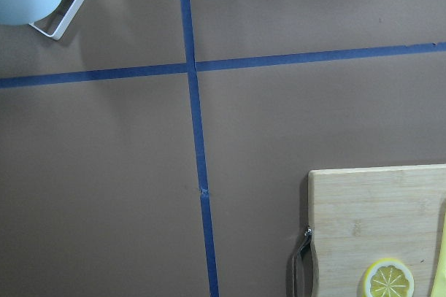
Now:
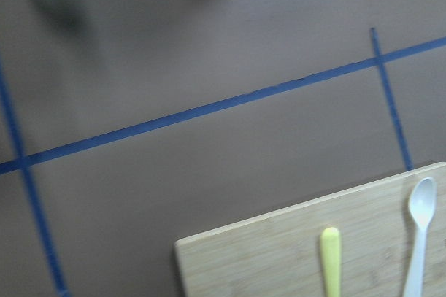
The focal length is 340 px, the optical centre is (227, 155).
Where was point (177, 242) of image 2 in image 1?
[314, 171]
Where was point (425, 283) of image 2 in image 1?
out of view
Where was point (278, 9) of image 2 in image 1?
out of view
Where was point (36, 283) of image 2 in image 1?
[183, 178]
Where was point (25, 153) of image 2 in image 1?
[196, 59]
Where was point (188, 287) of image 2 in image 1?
[315, 214]
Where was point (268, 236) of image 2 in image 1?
[399, 186]
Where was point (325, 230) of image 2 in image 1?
out of view
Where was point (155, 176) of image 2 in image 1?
[305, 106]
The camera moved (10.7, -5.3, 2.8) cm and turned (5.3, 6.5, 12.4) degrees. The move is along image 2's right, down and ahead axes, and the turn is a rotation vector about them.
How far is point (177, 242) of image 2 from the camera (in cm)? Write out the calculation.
Match in image 1: (314, 171)
Lens distortion: small
Without the rotation = (314, 171) rotated by (-5.3, -6.5, -12.4) degrees = (279, 187)
Shift in x = 279 - 177 = 102 px
Pixels from centre = 279 - 227 = 52 px
Depth = (focal length × move right - pixels from centre × move ahead) / shift = (340 × 10.7 - 52 × 2.8) / 102 = (3638 - 145.6) / 102 = 3492.4 / 102 = 34.2 cm
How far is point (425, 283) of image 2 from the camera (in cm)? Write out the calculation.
Match in image 1: out of view, so can't triangulate
Depth by eye ≈ 38.7 cm
